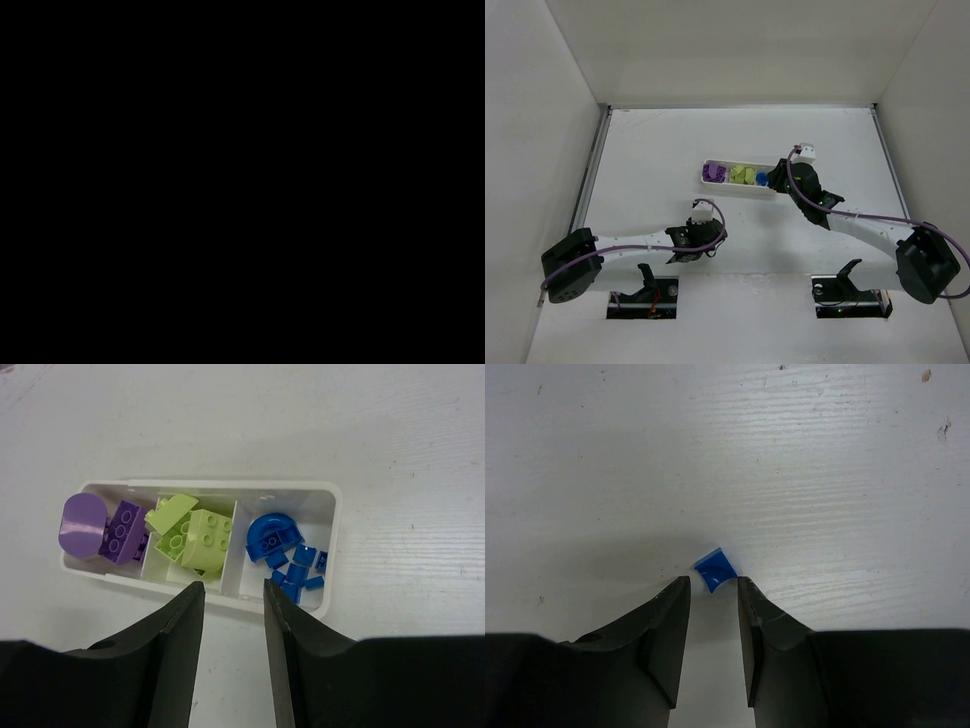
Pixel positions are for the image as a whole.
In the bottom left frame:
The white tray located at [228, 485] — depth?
242 millimeters
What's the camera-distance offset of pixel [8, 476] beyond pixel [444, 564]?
264 millimeters
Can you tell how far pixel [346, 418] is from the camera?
280 millimeters
